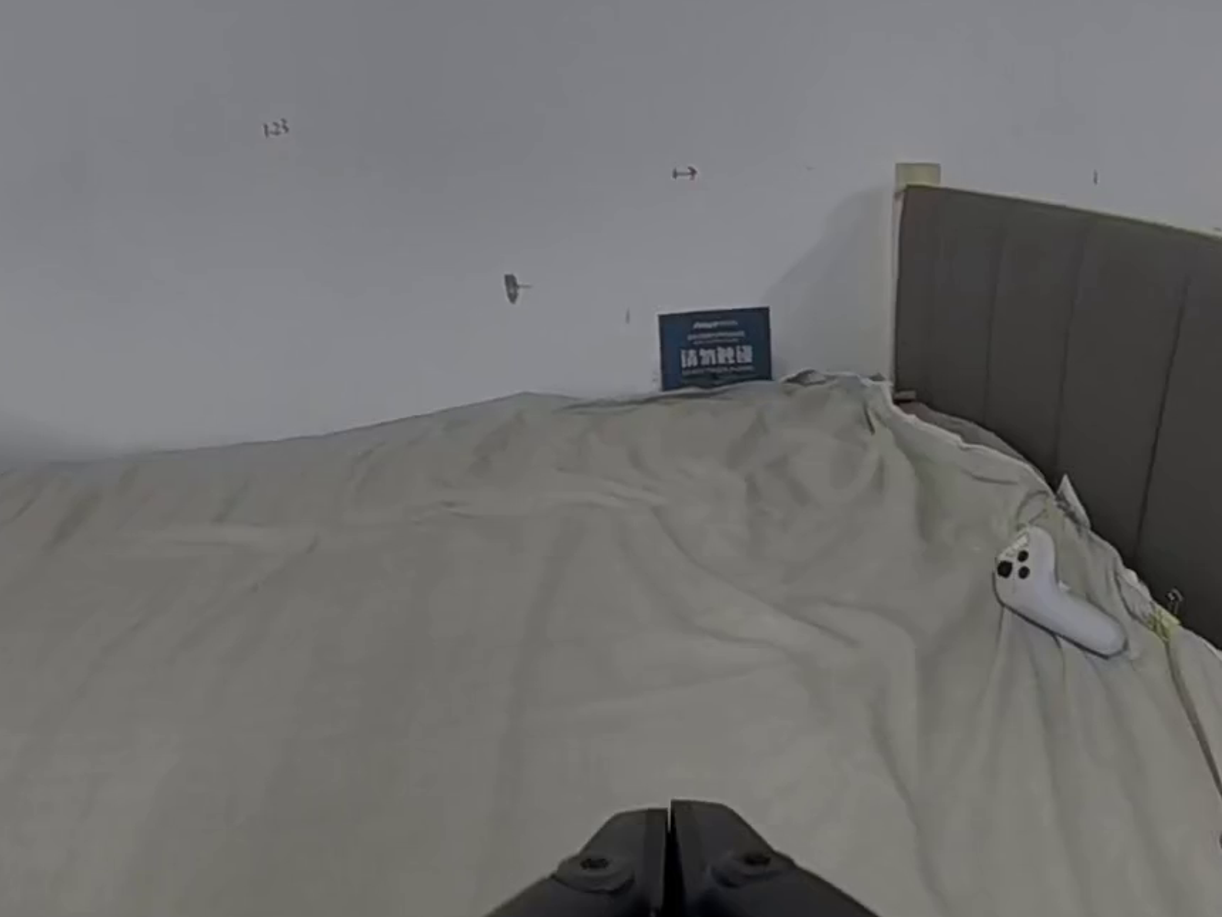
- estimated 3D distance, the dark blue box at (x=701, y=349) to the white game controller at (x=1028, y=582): 76.2 cm
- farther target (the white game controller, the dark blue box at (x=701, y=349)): the dark blue box
